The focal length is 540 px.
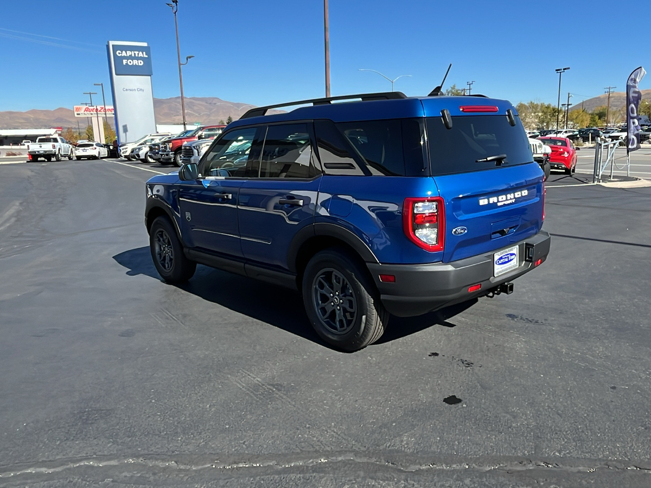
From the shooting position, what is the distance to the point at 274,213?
15.2ft

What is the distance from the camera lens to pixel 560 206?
1151cm

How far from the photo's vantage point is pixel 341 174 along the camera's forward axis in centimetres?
409

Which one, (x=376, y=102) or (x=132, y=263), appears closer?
(x=376, y=102)

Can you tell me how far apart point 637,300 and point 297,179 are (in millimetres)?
3578

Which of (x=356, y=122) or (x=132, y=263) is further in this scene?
(x=132, y=263)

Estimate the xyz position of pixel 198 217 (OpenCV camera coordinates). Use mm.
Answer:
(-1311, -278, 5665)

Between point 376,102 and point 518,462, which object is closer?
point 518,462

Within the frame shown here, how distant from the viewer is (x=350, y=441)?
3044mm

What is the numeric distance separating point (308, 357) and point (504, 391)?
58.3 inches

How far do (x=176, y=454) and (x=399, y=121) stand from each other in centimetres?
254

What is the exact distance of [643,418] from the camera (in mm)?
3119

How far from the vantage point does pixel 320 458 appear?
2.90 m

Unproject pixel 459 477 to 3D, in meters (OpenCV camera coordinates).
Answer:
(0.67, 1.17, 2.69)

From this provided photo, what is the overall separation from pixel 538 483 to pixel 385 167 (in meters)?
2.19

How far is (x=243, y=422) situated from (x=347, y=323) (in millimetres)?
1248

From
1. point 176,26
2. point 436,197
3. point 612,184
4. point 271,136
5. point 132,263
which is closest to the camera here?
point 436,197

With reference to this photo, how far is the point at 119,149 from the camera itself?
4018cm

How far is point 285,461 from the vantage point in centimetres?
289

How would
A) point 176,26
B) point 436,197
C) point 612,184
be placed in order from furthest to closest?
point 176,26 > point 612,184 > point 436,197

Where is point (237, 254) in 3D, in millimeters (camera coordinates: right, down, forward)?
(-835, 95, 5197)

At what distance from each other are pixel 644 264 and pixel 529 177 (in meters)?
3.21

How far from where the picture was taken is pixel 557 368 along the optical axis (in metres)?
3.81
